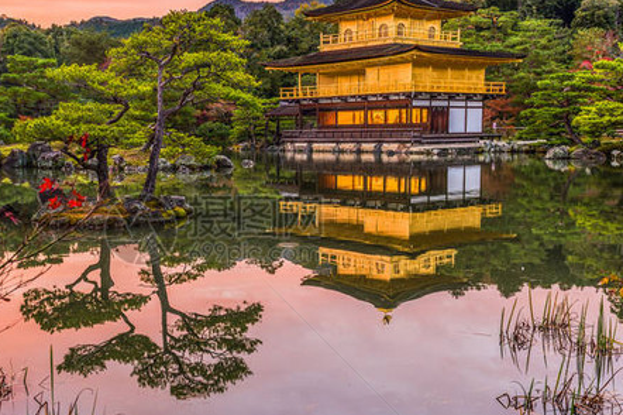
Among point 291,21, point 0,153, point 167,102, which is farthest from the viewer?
point 291,21

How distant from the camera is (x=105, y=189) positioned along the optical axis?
50.7ft

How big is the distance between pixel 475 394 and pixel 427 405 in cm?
59

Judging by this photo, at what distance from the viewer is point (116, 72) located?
1625cm

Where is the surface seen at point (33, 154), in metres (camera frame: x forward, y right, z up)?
(32.71, -14.71, 2.83)

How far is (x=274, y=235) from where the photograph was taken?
49.9ft

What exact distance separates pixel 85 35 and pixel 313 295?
52206 millimetres

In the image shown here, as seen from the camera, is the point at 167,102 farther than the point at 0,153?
No

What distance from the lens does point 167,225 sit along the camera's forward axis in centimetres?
1609

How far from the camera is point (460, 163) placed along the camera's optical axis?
34.3 m

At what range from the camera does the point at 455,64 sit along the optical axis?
40.5 metres

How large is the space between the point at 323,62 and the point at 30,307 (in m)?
34.0

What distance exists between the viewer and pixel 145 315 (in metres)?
8.88

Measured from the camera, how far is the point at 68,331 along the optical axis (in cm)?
807

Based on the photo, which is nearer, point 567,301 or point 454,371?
point 454,371

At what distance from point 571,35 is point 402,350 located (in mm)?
52134

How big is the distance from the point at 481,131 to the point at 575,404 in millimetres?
37888

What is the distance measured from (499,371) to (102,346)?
177 inches

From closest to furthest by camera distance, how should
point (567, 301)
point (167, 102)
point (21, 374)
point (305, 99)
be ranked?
point (21, 374)
point (567, 301)
point (167, 102)
point (305, 99)

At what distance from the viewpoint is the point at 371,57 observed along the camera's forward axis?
3787 cm

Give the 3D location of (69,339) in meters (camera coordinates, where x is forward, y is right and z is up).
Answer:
(7.74, -3.02, -1.65)

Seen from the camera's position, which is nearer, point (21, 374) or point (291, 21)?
point (21, 374)

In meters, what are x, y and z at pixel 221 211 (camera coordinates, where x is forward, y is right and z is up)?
(18.70, -2.63, -0.10)
